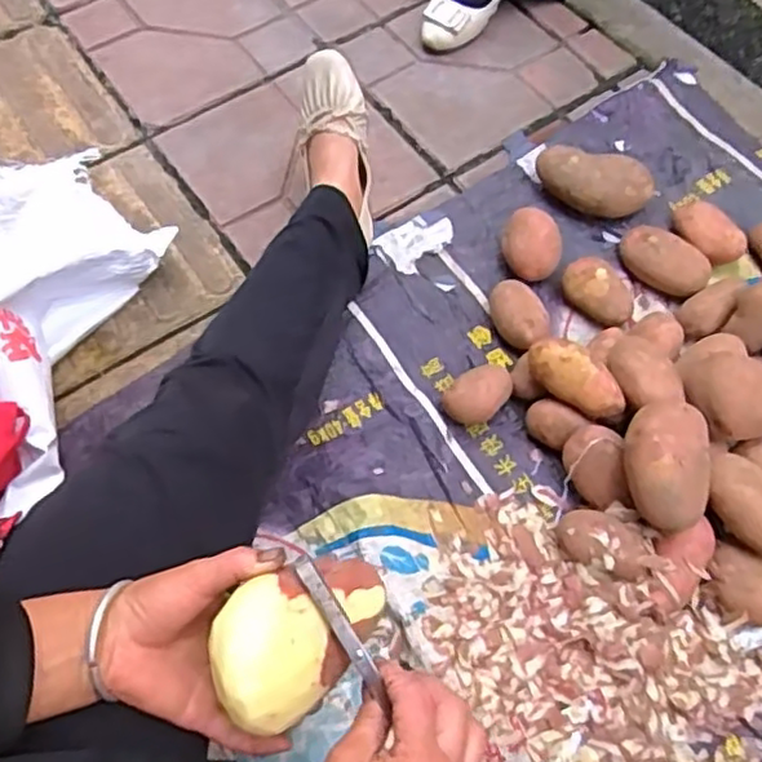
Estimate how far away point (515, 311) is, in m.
0.90
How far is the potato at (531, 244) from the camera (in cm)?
95.3
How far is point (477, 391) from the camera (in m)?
0.85
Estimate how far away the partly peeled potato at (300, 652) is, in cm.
46.2
